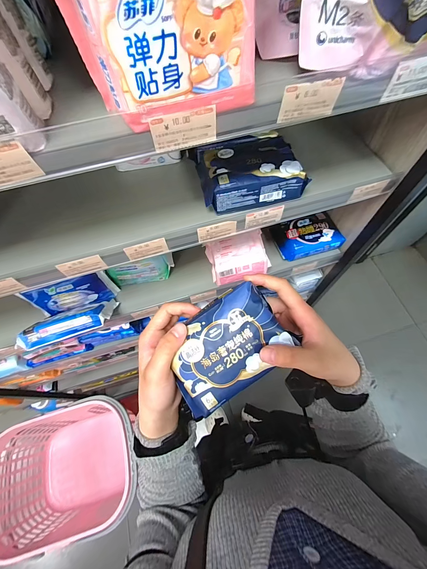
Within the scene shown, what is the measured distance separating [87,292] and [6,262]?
127 millimetres

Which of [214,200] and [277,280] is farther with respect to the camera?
[214,200]

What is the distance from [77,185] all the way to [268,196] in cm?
35.0

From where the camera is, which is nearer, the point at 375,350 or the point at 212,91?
the point at 212,91

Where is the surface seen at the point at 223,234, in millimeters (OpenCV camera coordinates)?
(14, -73, 359)

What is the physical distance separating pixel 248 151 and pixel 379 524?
1.379 feet

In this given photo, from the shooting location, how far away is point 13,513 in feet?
2.127

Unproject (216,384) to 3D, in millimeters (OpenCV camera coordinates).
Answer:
(3, 102, 254)

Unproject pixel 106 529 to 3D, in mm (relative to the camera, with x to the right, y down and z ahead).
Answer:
(-252, 576, 587)

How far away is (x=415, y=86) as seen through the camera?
235 mm

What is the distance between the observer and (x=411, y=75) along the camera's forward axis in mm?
225

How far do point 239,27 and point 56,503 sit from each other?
112.1cm

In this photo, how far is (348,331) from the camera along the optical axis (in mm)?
1547

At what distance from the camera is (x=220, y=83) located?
0.624 ft

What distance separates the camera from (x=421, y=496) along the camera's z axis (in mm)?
256

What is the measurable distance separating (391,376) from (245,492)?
1410 millimetres

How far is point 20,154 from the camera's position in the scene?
192 mm

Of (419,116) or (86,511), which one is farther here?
(86,511)

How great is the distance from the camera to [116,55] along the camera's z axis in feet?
0.526

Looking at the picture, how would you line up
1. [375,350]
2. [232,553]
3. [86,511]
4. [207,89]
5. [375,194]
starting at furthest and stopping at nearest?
1. [375,350]
2. [86,511]
3. [375,194]
4. [232,553]
5. [207,89]

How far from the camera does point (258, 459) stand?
38.6cm

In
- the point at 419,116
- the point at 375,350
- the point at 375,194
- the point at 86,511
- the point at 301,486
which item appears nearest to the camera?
the point at 301,486

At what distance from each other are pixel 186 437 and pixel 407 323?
1644 millimetres
